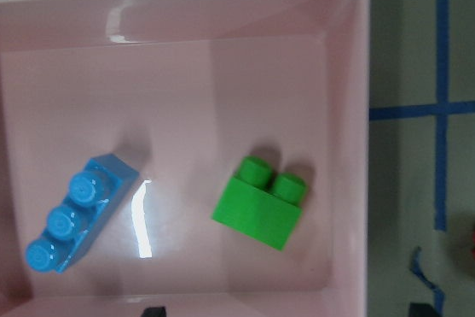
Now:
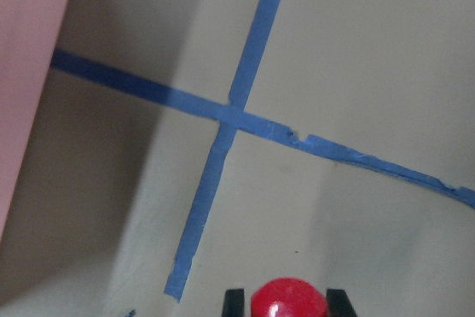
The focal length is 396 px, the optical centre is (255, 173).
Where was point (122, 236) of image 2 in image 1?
[398, 203]
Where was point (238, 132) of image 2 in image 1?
[449, 115]
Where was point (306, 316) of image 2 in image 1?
moved
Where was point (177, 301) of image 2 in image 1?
[443, 231]
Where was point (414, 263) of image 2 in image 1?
out of view
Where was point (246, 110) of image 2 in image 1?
[449, 101]
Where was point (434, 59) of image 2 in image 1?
out of view
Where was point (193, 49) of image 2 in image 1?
[406, 78]
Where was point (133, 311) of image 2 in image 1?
[418, 247]
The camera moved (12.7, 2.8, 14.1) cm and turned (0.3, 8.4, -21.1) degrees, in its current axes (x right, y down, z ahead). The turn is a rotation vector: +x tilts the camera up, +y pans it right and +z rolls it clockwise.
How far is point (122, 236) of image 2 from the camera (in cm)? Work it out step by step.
In image 1: (398, 203)
Lens distortion: small
Corrected for the turn = (398, 203) rotated by (-0.3, -8.4, 21.1) degrees = (317, 241)
Shift in x = 317 − 122 = 195 px
Pixels from centre = 317 − 255 = 62 px
Depth = (focal length × move right − pixels from centre × move ahead) ÷ shift = (396 × 12.7 − 62 × 14.1) ÷ 195 = (5029.2 − 874.2) ÷ 195 = 4155 ÷ 195 = 21.3 cm
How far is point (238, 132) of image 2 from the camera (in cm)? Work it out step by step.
In image 1: (449, 115)
Lens distortion: small
Corrected for the turn = (449, 115) rotated by (-0.3, -8.4, 21.1) degrees = (389, 180)
Shift in x = 389 − 238 = 151 px
Pixels from centre = 389 − 255 = 134 px
Depth = (focal length × move right − pixels from centre × move ahead) ÷ shift = (396 × 12.7 − 134 × 14.1) ÷ 151 = (5029.2 − 1889.4) ÷ 151 = 3139.8 ÷ 151 = 20.8 cm
